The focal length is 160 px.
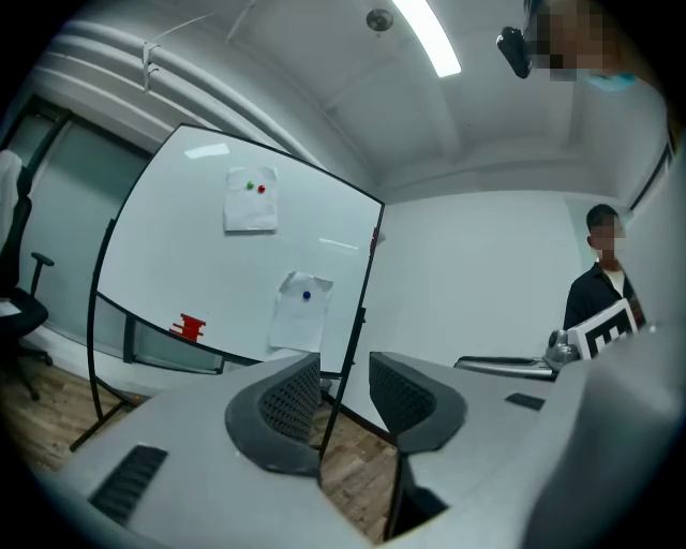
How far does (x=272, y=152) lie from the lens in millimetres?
628

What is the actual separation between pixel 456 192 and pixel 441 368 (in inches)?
80.87

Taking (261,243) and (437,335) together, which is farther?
(437,335)

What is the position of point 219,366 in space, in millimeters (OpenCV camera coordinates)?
(-1229, 915, 1234)

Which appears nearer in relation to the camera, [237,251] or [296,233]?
[237,251]

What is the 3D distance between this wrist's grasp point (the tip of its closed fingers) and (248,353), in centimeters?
59.8

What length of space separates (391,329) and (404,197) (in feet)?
5.614

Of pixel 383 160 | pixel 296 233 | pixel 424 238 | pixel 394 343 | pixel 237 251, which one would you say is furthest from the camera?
pixel 383 160

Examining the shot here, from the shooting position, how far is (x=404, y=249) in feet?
5.597

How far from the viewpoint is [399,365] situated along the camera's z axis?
86 mm

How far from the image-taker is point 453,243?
1.317 m

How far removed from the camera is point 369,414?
1209 millimetres

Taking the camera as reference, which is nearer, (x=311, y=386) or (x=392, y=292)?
(x=311, y=386)

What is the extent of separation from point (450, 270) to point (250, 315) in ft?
4.840

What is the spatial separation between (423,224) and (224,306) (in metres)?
1.859

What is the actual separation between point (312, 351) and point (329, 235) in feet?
1.644

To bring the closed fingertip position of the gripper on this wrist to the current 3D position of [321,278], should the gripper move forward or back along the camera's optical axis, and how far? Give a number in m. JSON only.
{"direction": "forward", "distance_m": 0.560}

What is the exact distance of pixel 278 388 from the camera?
66mm

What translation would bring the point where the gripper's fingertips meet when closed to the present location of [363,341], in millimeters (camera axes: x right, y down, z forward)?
(202, 658, 1502)

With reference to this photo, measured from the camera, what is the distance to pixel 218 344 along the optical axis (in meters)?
0.475

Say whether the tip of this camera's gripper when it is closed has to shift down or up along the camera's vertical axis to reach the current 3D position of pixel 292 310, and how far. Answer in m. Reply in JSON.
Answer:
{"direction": "down", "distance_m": 0.090}

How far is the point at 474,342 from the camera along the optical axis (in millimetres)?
929

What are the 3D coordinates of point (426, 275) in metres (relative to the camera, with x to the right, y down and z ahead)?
(0.769, 0.013, 1.417)

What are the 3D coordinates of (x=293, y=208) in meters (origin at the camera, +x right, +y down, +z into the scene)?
(-0.217, -0.280, 0.649)

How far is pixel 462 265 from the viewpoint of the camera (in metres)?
1.195

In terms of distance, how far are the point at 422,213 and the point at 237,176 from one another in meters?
1.801

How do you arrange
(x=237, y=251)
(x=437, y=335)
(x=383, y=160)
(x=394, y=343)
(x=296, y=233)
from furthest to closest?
1. (x=383, y=160)
2. (x=394, y=343)
3. (x=437, y=335)
4. (x=296, y=233)
5. (x=237, y=251)
